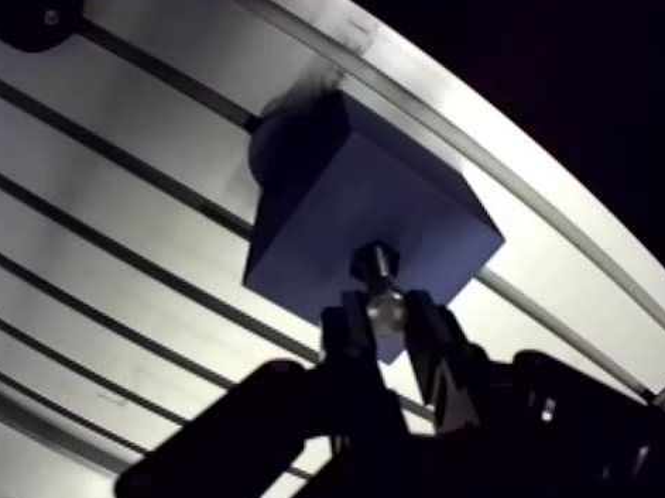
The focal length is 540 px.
Could you estimate how far the blue block at pixel (331, 201) is from the camera? Give it in metres. Digits only. -> 0.193
Estimate, in the real 3D scene, the distance from the blue block at pixel (331, 201) to point (650, 254). Give it in metres. Digits only. -> 0.220
How much further from the lens than the small shiny bolt at pixel (383, 302) is point (116, 30)? Give it in metres. Digits only. -> 0.049
Is the gap between the camera and point (650, 254) smaller than 0.4m? True or false? -> True.
From the camera's point of view, which is nearer: point (147, 100) or point (442, 360)? -> point (442, 360)
By how much does the camera's distance to point (58, 428) exceed its distance to point (67, 35)? Give it in metres. Digits only. -> 0.134
What's the camera depth reading for point (100, 336)? Give it in metres. Digits only. -> 0.308
